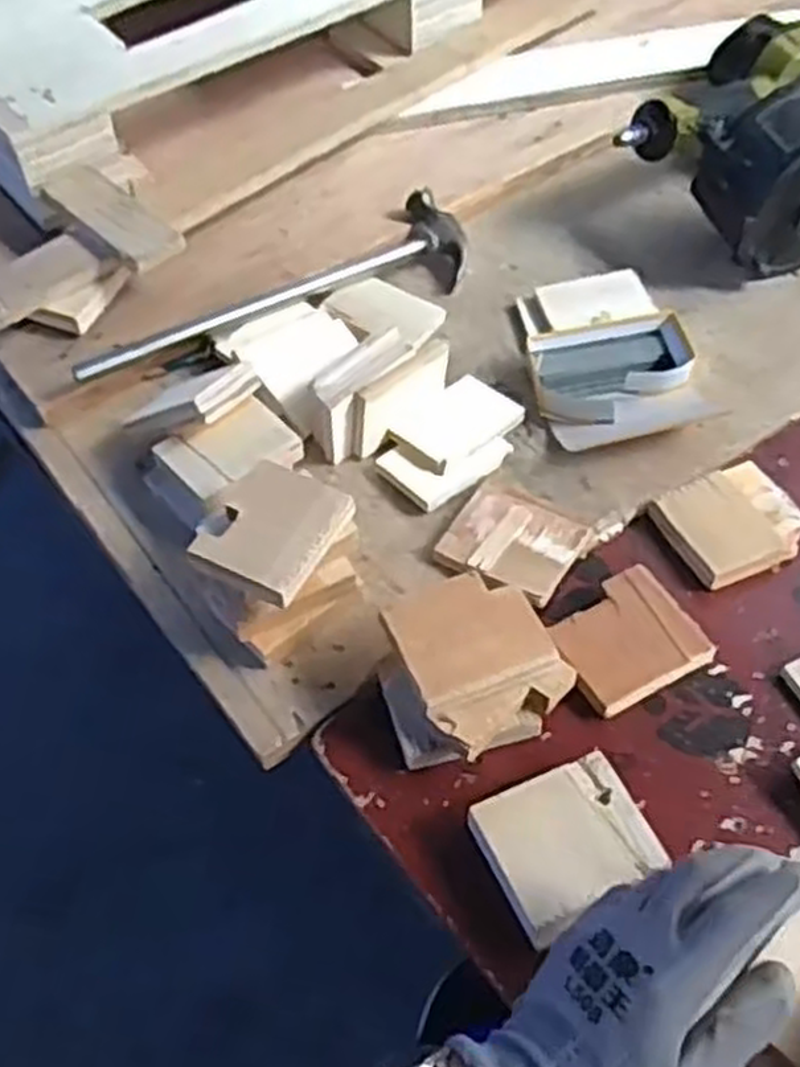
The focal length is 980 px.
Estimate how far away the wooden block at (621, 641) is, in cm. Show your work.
Edges: (578, 690), (698, 624)
Actual size across the view: about 9.4 cm
Apparent size = sqrt((698 - 578)^2 + (690 - 624)^2) = 137 px
Depth = focal length * actual size / apparent size = 980 * 9.4 / 137 = 67.2 cm
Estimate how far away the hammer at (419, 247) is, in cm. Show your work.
Edges: (70, 370), (463, 273)
Actual size across the view: about 34.7 cm
Apparent size = sqrt((463 - 70)^2 + (370 - 273)^2) = 405 px
Depth = focal length * actual size / apparent size = 980 * 34.7 / 405 = 84.0 cm
